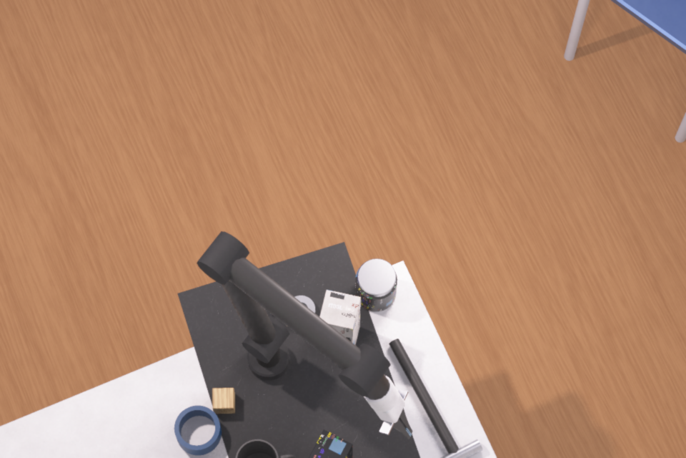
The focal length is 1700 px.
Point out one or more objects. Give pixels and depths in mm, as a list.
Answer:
- jar (376,285): 3599 mm

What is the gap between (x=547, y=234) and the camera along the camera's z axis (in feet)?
14.746

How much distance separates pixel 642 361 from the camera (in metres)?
4.367

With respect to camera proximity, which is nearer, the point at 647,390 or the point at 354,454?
the point at 354,454

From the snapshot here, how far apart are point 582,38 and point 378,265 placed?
138.0cm

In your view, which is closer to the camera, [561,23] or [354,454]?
[354,454]

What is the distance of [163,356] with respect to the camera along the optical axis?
4.373 metres

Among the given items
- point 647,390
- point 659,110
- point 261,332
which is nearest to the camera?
point 261,332

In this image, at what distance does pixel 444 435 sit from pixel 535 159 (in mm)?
1222

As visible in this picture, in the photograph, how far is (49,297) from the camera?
4431 millimetres

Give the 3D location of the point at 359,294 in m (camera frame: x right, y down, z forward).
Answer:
(0.034, 0.140, 3.638)

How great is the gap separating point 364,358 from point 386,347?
19.37 inches

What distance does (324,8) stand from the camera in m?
4.740

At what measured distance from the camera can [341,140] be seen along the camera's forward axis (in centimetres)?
459.3

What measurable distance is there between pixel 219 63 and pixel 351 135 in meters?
0.423

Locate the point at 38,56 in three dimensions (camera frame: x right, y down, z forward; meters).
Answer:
(-0.839, -0.474, 4.685)

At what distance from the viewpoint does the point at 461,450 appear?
11.658ft

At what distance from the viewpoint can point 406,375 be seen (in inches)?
142.52
